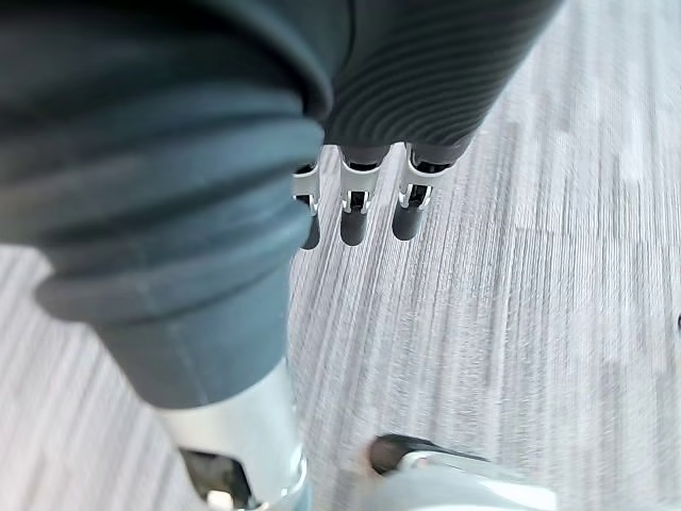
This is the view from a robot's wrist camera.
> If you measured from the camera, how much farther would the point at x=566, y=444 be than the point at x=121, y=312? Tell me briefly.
That's about 40.8 cm.
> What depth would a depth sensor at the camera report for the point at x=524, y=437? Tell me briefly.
The camera is 48.2 cm from the point at x=524, y=437.
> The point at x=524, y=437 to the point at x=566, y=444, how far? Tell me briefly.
Around 5.9 cm, point to point.
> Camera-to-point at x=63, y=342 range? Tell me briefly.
That's 70.3 cm.
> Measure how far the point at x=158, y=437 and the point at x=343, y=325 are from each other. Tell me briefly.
It comes to 39.8 cm.
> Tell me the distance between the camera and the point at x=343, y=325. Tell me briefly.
It's roughly 58.4 cm from the lens.
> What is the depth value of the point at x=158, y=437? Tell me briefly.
It's about 59.0 cm away.
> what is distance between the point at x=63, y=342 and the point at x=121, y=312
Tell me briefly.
That's roughly 86.0 cm.
